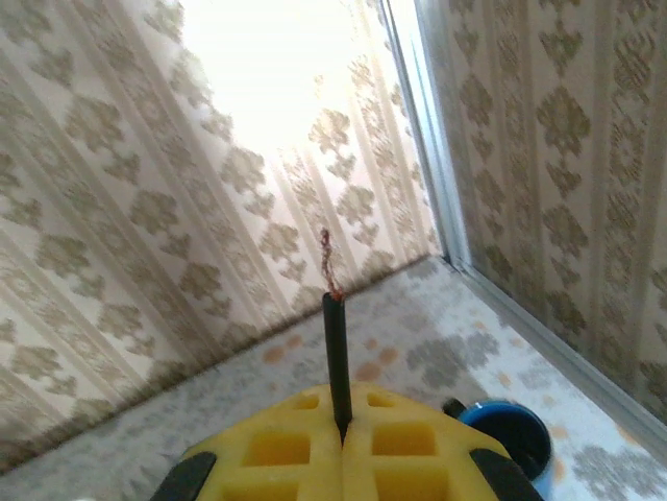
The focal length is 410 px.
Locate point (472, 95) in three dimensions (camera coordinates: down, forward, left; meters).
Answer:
(-0.197, 0.517, -0.174)

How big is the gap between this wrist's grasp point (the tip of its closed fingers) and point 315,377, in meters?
0.559

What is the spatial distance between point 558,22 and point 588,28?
0.032 metres

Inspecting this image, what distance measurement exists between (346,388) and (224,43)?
1.798 ft

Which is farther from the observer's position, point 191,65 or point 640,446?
point 191,65

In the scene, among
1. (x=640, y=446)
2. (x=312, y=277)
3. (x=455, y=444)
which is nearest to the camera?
(x=455, y=444)

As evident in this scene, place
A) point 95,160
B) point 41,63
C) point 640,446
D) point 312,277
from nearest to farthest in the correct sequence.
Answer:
point 640,446 < point 41,63 < point 95,160 < point 312,277

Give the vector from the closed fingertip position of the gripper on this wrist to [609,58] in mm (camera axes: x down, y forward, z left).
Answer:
(-187, 225, -215)

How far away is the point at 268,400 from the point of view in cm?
62.3

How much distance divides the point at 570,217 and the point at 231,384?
21.78 inches

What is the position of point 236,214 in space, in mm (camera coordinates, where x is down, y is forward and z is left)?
(-55, 625, 154)

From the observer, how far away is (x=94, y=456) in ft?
2.121

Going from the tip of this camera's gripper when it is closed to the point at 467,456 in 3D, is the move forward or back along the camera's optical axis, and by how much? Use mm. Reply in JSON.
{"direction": "back", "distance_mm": 32}

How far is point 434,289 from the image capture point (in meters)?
0.691

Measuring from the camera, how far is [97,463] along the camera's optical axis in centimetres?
63.3

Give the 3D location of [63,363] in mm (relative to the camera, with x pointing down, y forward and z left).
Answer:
(181, 643, 437)

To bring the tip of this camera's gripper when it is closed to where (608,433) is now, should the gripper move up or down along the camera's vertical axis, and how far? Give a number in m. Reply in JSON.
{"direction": "down", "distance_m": 0.161}

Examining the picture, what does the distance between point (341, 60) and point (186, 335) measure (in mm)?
504

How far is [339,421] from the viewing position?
7.2 centimetres

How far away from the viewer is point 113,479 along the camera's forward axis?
1.967ft

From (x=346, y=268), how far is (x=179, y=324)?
300 mm

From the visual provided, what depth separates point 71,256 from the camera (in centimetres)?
57.4

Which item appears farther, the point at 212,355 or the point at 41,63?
the point at 212,355

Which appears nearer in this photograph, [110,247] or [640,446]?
[640,446]

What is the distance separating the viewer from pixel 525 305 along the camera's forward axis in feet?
2.116

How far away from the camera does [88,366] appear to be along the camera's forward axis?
65.9 cm

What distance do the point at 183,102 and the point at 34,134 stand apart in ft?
0.597
